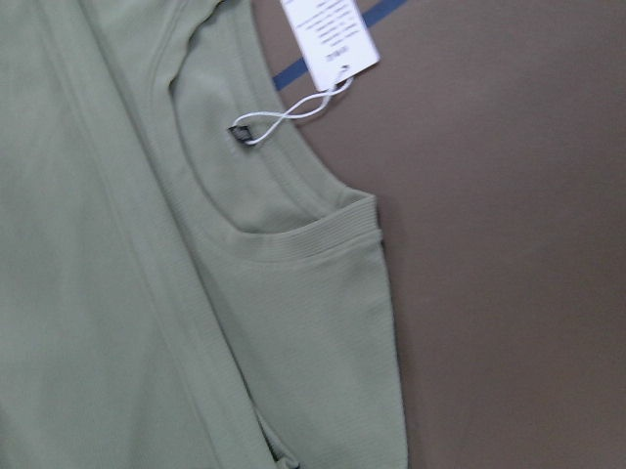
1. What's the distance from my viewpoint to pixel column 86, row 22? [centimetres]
33.9cm
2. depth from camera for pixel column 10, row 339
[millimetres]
349mm
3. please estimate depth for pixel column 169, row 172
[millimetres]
307mm
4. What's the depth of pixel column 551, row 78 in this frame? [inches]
9.1in
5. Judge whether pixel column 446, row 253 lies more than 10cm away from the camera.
yes
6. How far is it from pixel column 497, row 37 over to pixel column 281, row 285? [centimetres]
18.4cm
